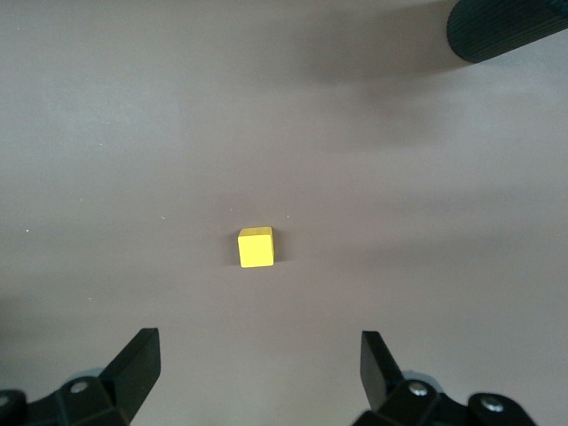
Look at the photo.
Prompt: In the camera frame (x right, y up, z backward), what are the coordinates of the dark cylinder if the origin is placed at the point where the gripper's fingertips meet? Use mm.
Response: [249, 281, -242]

